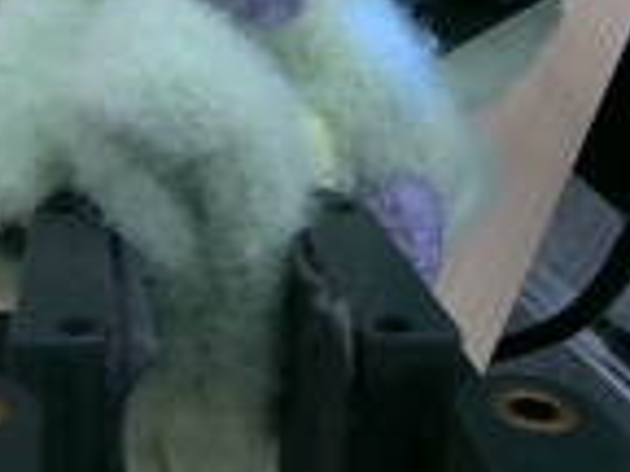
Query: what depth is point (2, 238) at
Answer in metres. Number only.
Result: 0.093
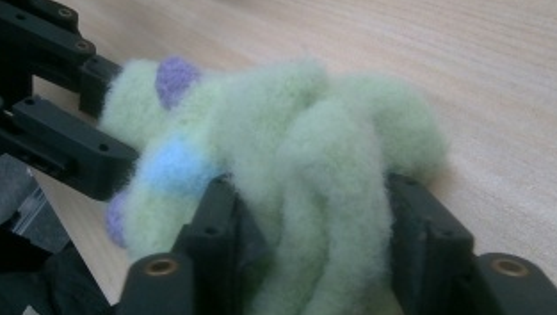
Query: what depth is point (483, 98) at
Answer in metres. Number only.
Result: 0.115
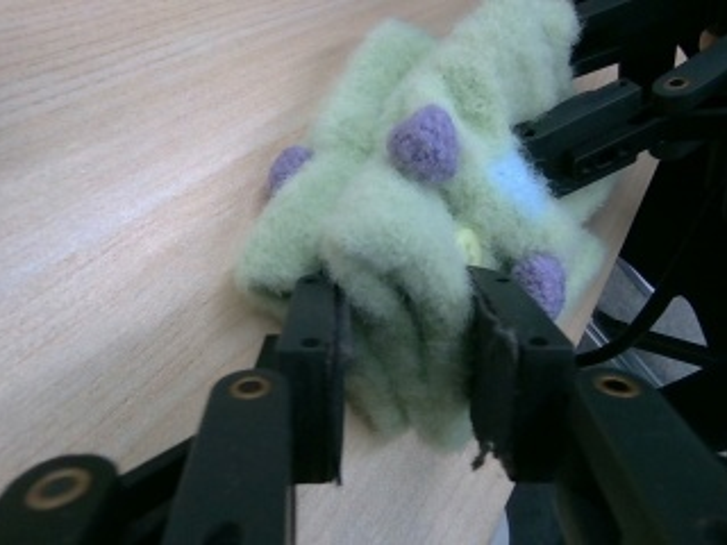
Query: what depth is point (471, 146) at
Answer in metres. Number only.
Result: 0.117
